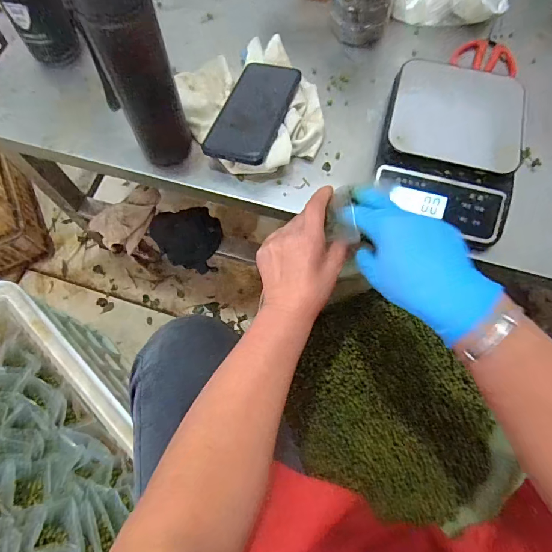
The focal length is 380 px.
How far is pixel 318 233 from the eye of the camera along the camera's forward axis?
0.36 m

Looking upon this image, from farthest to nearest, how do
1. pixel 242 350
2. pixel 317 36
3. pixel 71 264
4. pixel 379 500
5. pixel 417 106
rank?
pixel 71 264 > pixel 317 36 > pixel 379 500 > pixel 417 106 > pixel 242 350

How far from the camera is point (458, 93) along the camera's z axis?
45.0 centimetres

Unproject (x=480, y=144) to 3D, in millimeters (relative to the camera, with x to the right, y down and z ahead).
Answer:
(231, -148, 435)

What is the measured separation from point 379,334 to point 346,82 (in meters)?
0.36

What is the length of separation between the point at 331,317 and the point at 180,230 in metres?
0.33

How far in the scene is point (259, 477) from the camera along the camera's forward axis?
1.013ft

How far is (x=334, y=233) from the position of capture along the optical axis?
15.38 inches

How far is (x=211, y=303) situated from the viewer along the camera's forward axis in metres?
0.89

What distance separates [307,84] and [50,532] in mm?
670

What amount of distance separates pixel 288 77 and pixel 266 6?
0.581 ft

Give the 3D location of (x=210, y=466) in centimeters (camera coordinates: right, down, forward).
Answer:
(-5.0, 14.5, 29.1)

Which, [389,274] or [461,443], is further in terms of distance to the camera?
[461,443]

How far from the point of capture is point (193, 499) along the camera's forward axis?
27.6cm

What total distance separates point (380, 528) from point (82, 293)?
2.545 ft

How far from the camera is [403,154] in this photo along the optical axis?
17.20 inches

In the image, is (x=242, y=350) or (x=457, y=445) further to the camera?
(x=457, y=445)

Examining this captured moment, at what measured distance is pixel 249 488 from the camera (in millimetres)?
300

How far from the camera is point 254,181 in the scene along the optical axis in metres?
0.48

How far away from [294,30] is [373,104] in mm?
176

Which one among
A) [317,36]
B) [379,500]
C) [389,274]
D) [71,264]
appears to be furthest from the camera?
[71,264]

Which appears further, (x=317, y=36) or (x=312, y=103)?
(x=317, y=36)

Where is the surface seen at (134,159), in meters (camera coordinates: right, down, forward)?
(-0.179, -0.148, 0.488)
